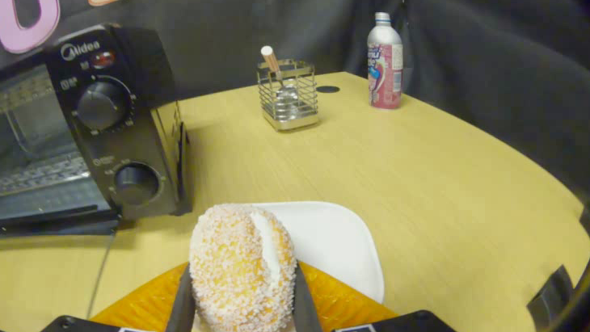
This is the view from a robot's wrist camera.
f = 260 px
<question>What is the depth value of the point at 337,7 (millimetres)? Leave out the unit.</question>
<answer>593</answer>
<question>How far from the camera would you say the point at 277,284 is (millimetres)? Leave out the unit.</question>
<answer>113</answer>
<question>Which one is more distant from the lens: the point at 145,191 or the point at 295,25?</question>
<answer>point at 295,25</answer>
